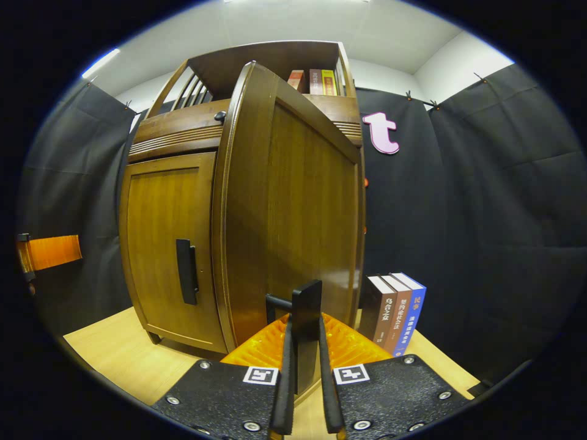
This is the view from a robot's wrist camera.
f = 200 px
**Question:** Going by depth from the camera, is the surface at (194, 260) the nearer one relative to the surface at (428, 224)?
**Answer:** Yes

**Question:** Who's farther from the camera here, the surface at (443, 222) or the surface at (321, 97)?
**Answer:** The surface at (443, 222) is further away.

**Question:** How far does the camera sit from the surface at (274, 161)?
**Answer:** I'd say 15.5 centimetres.

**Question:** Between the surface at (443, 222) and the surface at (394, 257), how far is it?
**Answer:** They're about 30.0 centimetres apart.

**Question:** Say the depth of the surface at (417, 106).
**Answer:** The depth is 72.3 centimetres.

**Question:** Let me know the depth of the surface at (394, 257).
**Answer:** Approximately 69.7 centimetres.

